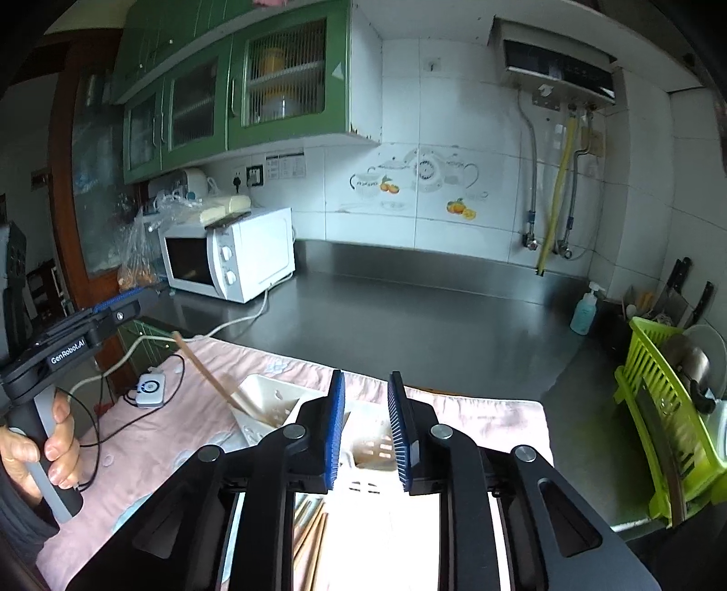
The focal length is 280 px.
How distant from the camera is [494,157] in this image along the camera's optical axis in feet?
2.349

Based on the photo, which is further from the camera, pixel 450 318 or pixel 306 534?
pixel 450 318

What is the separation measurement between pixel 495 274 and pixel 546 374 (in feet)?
1.419

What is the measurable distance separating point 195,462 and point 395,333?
639 mm

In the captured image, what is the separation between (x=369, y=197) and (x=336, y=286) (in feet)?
1.072

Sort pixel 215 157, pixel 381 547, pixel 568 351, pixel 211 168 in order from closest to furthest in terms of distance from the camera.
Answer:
pixel 381 547 → pixel 568 351 → pixel 215 157 → pixel 211 168

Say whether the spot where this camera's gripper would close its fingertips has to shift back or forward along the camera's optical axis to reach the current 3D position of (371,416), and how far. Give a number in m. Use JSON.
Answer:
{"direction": "forward", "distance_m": 0.156}

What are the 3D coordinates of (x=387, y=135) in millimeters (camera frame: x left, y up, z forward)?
(-82, 569, 788)

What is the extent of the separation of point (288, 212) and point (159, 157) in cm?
56.8

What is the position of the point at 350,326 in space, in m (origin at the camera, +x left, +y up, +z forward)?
(0.032, -0.044, 0.712)

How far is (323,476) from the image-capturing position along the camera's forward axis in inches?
2.59

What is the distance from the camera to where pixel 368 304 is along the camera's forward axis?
82.8 centimetres

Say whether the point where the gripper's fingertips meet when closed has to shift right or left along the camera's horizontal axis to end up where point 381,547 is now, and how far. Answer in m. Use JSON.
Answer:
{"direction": "right", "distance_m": 0.022}

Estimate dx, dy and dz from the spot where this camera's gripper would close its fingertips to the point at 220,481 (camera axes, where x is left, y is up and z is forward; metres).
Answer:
(0.039, -0.009, -0.073)

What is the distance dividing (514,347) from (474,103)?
2.431ft

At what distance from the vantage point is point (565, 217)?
2.290 feet

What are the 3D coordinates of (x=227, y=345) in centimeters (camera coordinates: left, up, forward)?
(31.4, -8.5, 59.7)

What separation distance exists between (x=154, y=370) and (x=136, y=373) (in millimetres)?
821

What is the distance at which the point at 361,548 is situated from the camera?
0.239 m

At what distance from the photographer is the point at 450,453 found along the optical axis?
2.64 inches

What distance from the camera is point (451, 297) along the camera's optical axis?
880 millimetres

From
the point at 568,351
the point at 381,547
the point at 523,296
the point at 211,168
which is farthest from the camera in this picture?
the point at 211,168

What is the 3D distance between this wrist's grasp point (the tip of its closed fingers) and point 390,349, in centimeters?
50.6

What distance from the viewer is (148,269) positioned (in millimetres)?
927

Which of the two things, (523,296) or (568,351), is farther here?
(523,296)

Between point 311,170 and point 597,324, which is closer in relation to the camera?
point 597,324

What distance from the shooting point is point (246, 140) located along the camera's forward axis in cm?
60.5
